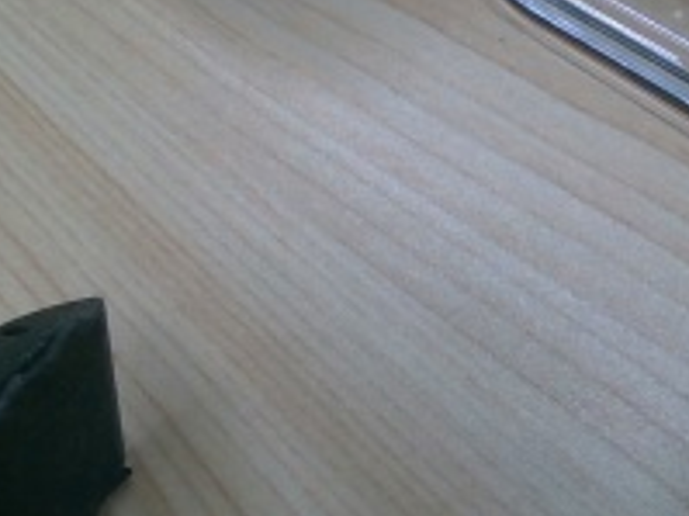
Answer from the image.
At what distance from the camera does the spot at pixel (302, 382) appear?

Roughly 10.3 cm

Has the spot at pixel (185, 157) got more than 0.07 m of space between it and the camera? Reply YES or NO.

YES

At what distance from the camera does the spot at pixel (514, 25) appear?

Roughly 13.1 cm

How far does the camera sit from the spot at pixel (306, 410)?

Roughly 10.1 cm

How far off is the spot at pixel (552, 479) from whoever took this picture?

Roughly 9.4 cm

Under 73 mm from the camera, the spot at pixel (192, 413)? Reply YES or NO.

NO

